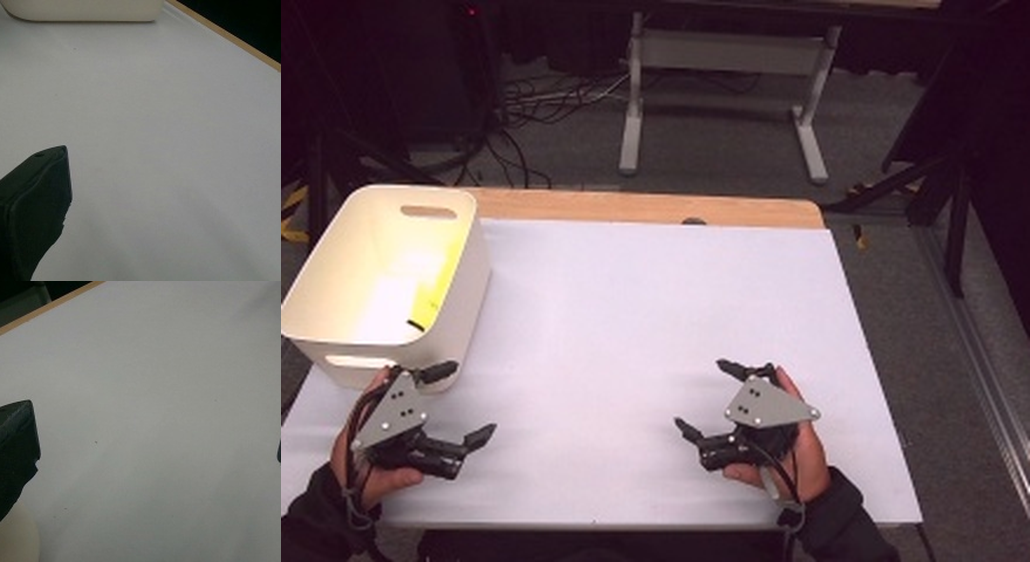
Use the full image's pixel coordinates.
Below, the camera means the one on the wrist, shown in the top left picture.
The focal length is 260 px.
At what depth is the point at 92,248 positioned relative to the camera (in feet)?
0.496

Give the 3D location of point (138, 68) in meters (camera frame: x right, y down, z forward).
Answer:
(-0.002, -0.089, 0.314)

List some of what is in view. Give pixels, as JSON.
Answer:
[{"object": "bin", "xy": [81, 9]}]

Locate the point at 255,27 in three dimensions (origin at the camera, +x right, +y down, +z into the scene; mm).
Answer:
(638, -625, 1356)

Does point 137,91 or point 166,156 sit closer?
point 166,156

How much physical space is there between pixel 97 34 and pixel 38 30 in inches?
3.01

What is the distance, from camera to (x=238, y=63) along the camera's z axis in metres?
0.391

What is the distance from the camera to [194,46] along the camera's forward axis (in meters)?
0.403

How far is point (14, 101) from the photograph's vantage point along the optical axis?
0.229 meters

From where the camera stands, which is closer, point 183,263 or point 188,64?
point 183,263

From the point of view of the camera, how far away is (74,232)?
6.15 inches

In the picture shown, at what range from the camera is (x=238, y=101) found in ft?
1.004

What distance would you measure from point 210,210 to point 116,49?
0.798 feet

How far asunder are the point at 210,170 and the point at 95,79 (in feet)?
0.509

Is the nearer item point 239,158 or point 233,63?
point 239,158

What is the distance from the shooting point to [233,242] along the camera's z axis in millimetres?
169

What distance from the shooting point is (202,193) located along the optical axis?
195 mm

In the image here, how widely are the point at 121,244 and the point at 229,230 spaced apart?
0.077 meters
